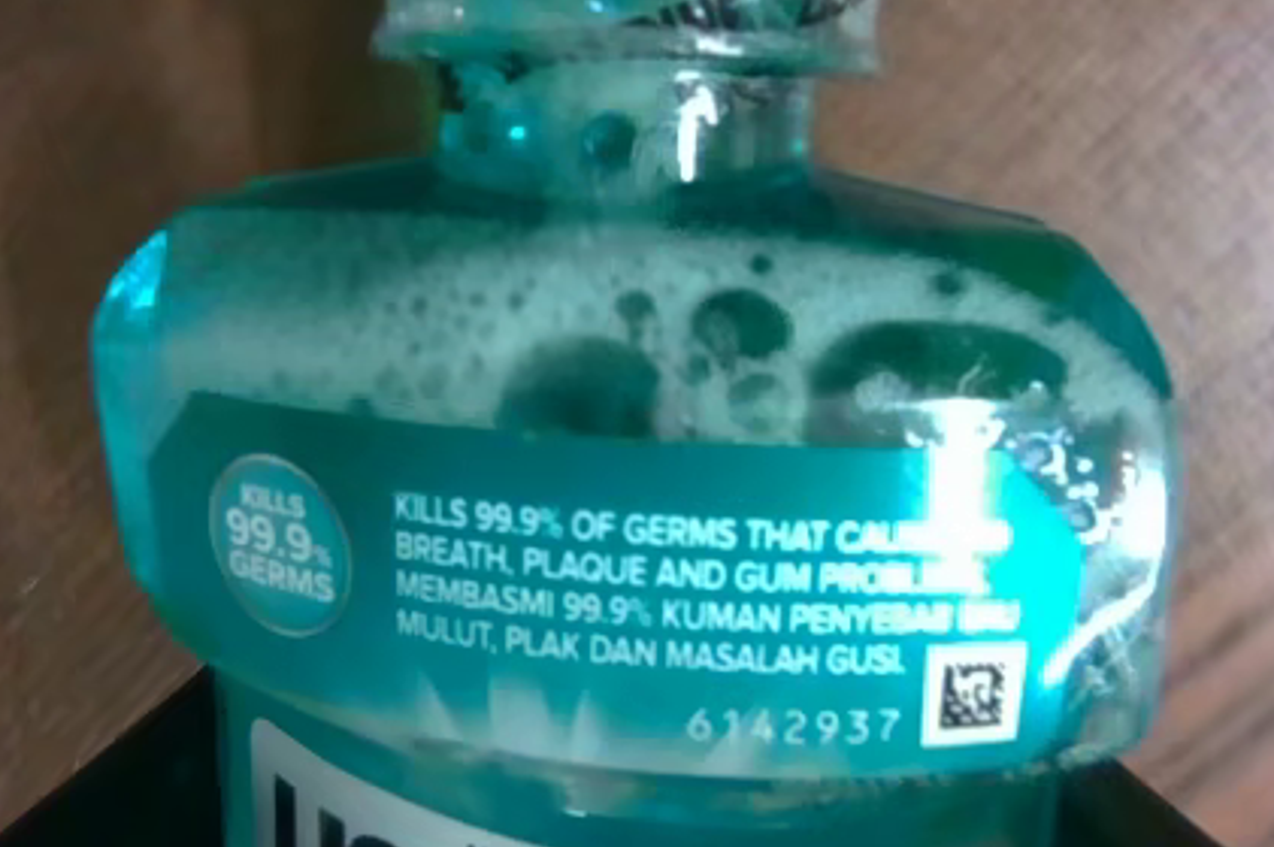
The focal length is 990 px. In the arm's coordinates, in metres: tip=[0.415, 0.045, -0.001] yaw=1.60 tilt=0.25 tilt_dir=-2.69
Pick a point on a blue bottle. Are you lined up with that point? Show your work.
Blue bottle: pixel (640, 428)
Going straight down, the gripper lands at: (607, 673)
Offset right in the picture ≈ 0.006 m
Offset up in the picture ≈ 0.039 m
Picture right, in the arm's axes = (cos(yaw), sin(yaw)) = (cos(1.60), sin(1.60)) = (-0.029, 1.000)
Picture up, in the arm's axes = (-sin(yaw), cos(yaw)) = (-1.000, -0.029)
Move = offset right × picture right + offset up × picture up = 0.006 × (-0.029, 1.000) + 0.039 × (-1.000, -0.029) = (-0.039, 0.005) m
New position = tip + move = (0.415, 0.045) + (-0.039, 0.005) = (0.376, 0.050) m
Length of the move = √((-0.039)² + 0.005²) = 0.039 m
Lined up (within 0.02 m)? 0.039 ≥ 0.02, so no
